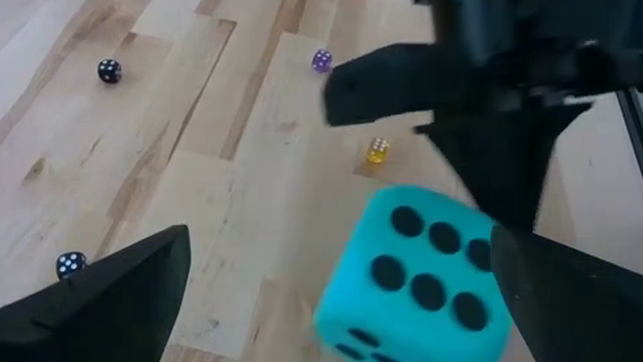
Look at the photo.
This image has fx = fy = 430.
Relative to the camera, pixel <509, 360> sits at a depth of 25.7 centimeters.
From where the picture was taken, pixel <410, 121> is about 35.2 centimeters away.
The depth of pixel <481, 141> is 21.3 centimeters.
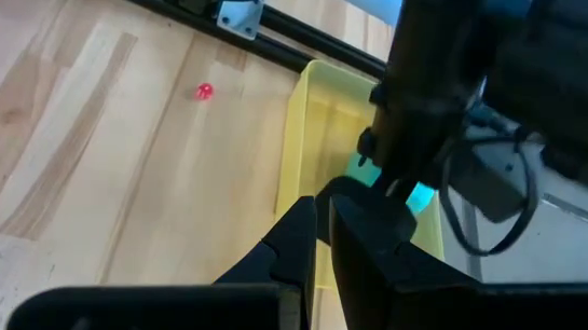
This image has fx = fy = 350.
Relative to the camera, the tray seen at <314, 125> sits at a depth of 46.0 centimeters.
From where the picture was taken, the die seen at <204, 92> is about 39.5 centimeters away.
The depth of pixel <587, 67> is 13.6 centimeters.
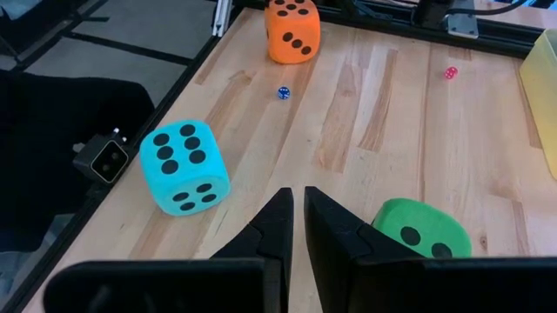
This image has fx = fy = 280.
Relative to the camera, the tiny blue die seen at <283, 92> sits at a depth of 43.9 centimeters.
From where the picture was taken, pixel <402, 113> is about 42.6 centimeters away.
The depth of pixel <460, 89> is 45.4 centimeters.
